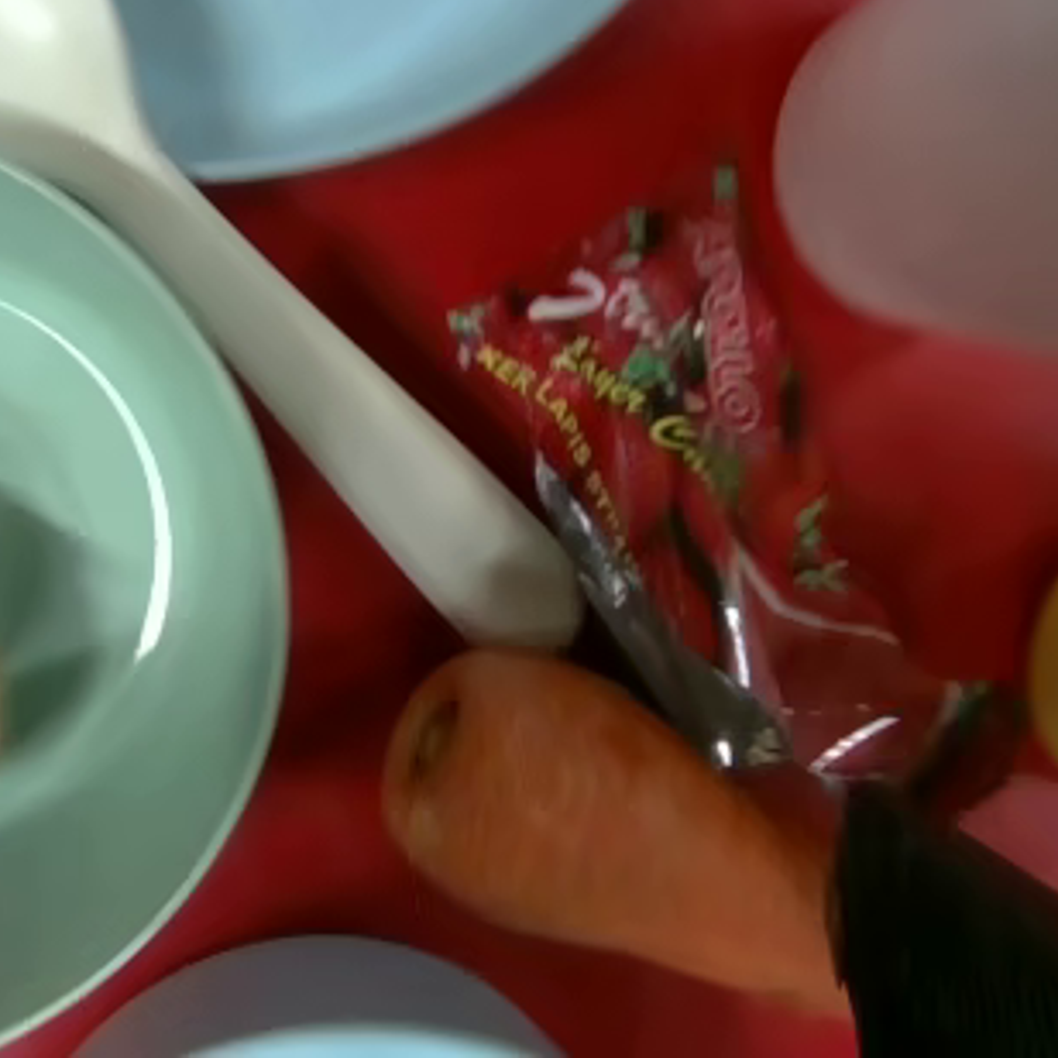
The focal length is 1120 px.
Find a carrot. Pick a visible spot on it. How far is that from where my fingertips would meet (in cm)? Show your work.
Where the fingertips would meet: pixel (400, 836), depth ~ 9.5 cm
Carrot: pixel (565, 819), depth ~ 15.7 cm
Forward = object depth - fingertip depth = 15.7 - 9.5 = 6.2 cm
Right of the fingertips ~ 2.3 cm
Down from the fingertips ~ 1.9 cm
Distance = sqrt(forward**2 + right**2 + down**2) = sqrt(6.2**2 + 2.3**2 + 1.9**2) = 6.9 cm
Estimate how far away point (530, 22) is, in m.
0.178
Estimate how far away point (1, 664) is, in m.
0.178
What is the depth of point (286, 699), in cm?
18.8
